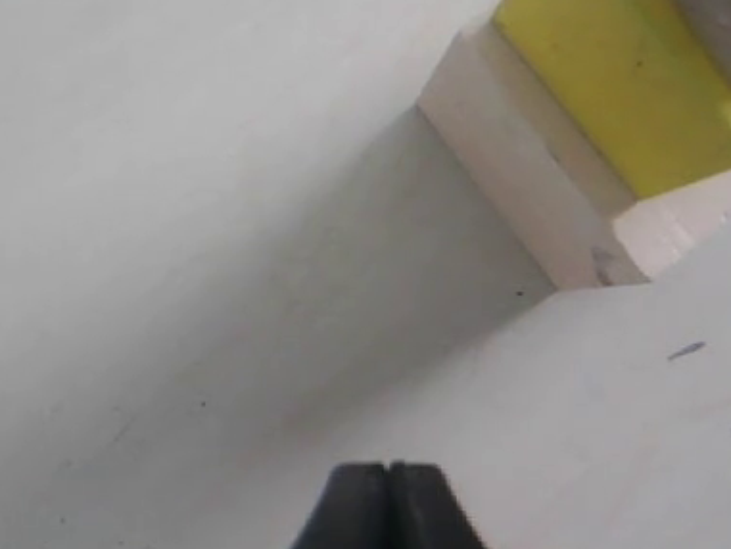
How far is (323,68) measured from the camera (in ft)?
1.01

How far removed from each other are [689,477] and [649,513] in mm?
18

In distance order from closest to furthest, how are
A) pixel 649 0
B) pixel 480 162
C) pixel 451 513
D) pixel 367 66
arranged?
pixel 451 513 → pixel 649 0 → pixel 480 162 → pixel 367 66

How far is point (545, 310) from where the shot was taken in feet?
1.02

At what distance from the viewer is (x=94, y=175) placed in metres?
0.30

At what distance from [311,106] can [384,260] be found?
2.18 inches

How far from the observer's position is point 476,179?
0.31 meters

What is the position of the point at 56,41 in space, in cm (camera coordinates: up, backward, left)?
(7.3, -30.3, 9.7)

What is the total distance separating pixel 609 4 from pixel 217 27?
15.9 centimetres

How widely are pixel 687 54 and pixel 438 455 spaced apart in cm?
16.9

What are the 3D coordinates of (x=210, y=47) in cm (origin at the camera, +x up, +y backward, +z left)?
(7.3, -30.7, 5.0)

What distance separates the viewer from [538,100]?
0.755 feet

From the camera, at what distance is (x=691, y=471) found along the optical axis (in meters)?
0.31

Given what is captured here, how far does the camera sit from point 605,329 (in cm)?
31.4

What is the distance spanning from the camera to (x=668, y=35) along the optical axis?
17.6 centimetres

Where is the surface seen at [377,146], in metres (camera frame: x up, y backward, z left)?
(0.042, -0.310, -0.004)

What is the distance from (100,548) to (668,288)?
202mm

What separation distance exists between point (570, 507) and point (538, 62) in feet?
0.51

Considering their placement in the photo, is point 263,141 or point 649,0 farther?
point 263,141

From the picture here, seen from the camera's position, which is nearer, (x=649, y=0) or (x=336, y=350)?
(x=649, y=0)

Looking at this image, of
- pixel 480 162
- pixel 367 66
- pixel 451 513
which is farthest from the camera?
pixel 367 66

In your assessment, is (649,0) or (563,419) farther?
(563,419)

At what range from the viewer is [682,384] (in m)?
0.32
